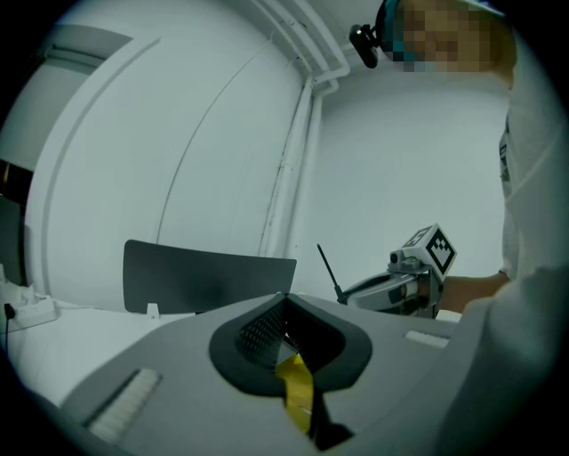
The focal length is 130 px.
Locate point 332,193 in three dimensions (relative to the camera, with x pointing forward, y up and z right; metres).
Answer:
(1.042, 0.272, 0.384)

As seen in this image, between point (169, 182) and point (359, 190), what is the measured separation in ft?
3.690

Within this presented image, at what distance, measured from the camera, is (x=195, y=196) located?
486 millimetres

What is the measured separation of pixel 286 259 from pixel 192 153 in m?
0.691

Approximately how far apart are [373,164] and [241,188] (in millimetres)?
985

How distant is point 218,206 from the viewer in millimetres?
567

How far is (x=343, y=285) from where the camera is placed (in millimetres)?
829

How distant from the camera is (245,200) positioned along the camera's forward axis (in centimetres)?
67.4

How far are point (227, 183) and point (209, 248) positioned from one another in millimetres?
314

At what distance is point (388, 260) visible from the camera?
70.7cm

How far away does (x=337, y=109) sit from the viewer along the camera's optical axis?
1212 mm

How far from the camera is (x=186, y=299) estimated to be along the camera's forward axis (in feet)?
1.228

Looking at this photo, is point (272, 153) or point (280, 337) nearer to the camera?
point (280, 337)

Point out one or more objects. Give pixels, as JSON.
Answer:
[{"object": "yellow drawer", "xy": [298, 392]}]

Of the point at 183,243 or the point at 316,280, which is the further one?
the point at 316,280

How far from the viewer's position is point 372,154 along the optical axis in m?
0.898

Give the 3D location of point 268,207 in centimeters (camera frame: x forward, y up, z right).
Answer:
(79.1, 12.0, -10.1)

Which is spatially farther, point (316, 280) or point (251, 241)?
point (316, 280)
